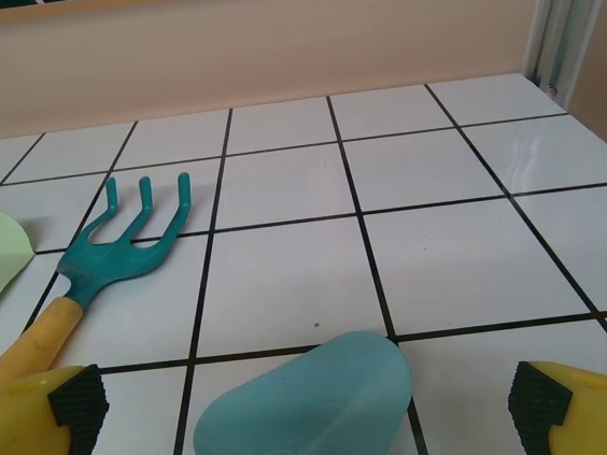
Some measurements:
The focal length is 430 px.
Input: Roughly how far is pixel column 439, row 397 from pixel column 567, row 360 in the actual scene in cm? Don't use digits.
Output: Six centimetres.
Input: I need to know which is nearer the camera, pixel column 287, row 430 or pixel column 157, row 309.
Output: Pixel column 287, row 430.
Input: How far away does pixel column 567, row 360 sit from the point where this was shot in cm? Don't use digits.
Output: Nineteen centimetres.
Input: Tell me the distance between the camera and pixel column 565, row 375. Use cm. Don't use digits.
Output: Eight centimetres.
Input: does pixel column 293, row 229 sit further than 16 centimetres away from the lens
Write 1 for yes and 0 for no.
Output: 1
